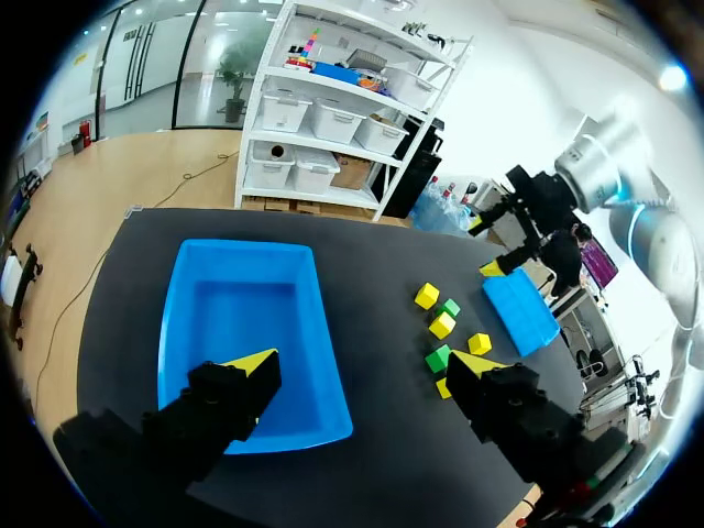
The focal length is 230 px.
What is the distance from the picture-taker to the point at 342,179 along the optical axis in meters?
1.69

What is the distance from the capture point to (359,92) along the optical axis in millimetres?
1073

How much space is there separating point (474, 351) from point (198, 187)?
195.6cm

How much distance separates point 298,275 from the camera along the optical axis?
1.031 feet

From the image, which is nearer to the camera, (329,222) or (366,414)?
(366,414)

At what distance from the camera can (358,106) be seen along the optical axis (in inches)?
59.67

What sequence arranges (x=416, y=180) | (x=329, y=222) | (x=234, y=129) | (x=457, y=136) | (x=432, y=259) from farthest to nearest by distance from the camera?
1. (x=234, y=129)
2. (x=457, y=136)
3. (x=416, y=180)
4. (x=432, y=259)
5. (x=329, y=222)

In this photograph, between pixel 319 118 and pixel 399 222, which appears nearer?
pixel 319 118

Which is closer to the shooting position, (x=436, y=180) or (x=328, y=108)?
(x=328, y=108)

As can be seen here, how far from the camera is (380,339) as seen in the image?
327 millimetres

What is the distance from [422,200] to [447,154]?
73.6 cm

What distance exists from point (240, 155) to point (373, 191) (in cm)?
113.8

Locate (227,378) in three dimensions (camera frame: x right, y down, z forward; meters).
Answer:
(-0.049, 0.040, 0.067)

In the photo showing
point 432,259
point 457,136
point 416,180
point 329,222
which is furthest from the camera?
point 457,136

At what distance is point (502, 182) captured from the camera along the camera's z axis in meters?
2.64

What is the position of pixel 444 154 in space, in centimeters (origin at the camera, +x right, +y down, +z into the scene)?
(89.4, -124.6, 219.3)

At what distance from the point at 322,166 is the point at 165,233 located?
4.217 ft

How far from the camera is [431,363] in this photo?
31.9 centimetres

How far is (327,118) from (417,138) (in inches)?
25.52

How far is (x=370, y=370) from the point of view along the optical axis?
0.29m

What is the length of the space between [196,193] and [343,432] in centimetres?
184.2

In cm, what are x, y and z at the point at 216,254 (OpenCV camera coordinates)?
(-18.3, -1.8, 24.7)

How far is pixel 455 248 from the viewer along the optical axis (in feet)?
2.04
